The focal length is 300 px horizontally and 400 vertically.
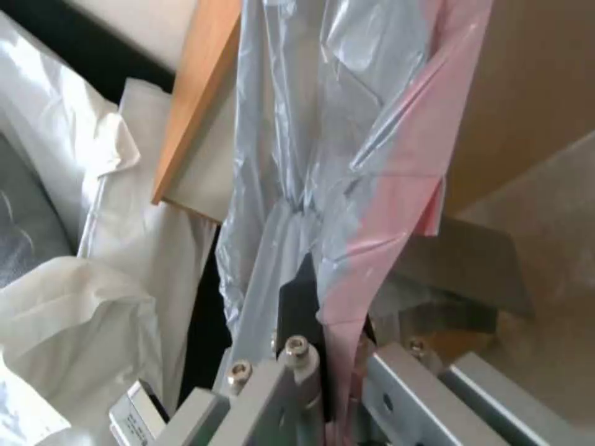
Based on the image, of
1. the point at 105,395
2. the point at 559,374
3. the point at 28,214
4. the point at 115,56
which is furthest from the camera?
the point at 115,56

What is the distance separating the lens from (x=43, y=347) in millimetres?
373

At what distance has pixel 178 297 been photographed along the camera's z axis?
0.57 m

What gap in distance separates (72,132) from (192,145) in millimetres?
363

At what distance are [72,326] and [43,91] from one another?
1.352 feet

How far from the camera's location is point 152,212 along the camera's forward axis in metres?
0.60

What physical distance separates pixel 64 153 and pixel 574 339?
89.3cm

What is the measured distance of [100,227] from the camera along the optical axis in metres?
0.55

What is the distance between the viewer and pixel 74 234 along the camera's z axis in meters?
0.66

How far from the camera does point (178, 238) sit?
609 millimetres

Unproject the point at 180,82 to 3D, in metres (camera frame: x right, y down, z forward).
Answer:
(-0.228, -0.205, 0.576)

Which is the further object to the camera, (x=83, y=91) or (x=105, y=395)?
(x=83, y=91)

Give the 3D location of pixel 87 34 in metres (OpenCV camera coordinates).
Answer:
(-0.459, -0.310, 0.647)

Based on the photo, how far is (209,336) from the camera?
1.963ft

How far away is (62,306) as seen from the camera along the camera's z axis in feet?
1.33

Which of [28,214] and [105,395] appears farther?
[28,214]

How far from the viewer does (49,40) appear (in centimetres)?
61.9

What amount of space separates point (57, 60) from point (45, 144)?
130 millimetres

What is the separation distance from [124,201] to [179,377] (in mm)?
277

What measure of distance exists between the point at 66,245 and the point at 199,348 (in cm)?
33.4

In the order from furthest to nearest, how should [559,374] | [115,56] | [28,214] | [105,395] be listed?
[115,56], [28,214], [105,395], [559,374]

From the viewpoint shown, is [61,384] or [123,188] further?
[123,188]

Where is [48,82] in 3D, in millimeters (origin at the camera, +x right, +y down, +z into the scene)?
(-502, -212, 595)
